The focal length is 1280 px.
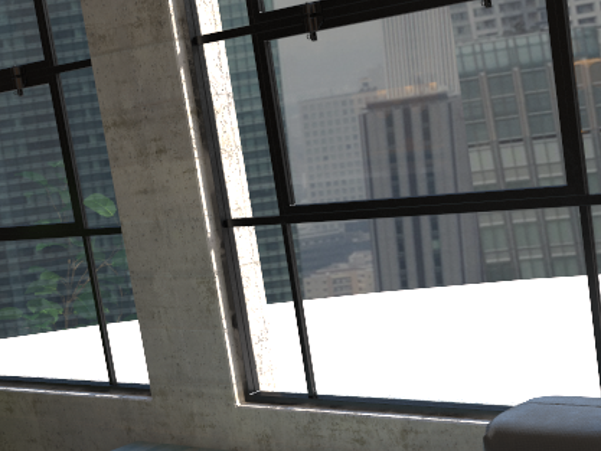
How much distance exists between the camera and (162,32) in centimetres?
442

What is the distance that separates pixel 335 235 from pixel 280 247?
0.26m

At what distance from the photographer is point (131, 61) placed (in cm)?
455

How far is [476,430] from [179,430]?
1.38 m

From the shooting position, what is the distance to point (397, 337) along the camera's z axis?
13.2ft

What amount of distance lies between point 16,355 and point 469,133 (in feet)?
8.62

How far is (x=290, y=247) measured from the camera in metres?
4.27

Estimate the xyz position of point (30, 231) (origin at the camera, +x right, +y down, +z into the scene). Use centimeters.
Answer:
(-109, 3, 526)

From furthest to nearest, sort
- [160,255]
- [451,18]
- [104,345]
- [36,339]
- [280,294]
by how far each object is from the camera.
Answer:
1. [36,339]
2. [104,345]
3. [160,255]
4. [280,294]
5. [451,18]

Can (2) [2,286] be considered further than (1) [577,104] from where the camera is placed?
Yes

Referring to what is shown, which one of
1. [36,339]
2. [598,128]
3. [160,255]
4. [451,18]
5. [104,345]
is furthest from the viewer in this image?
[36,339]

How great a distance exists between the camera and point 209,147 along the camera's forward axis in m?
4.43

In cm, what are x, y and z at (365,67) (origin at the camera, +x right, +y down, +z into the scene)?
(20, -48, 392)

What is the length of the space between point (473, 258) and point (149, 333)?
1495 millimetres

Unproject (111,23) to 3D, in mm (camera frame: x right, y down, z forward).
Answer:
(-657, -701, 4589)

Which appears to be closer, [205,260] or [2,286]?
[205,260]

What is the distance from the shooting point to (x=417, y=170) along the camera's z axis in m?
3.86

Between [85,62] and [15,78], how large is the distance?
418mm

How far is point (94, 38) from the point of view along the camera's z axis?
184 inches

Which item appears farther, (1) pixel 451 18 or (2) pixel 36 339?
(2) pixel 36 339

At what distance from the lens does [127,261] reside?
188 inches

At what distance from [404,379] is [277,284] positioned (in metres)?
0.59

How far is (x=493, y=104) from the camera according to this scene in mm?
3625
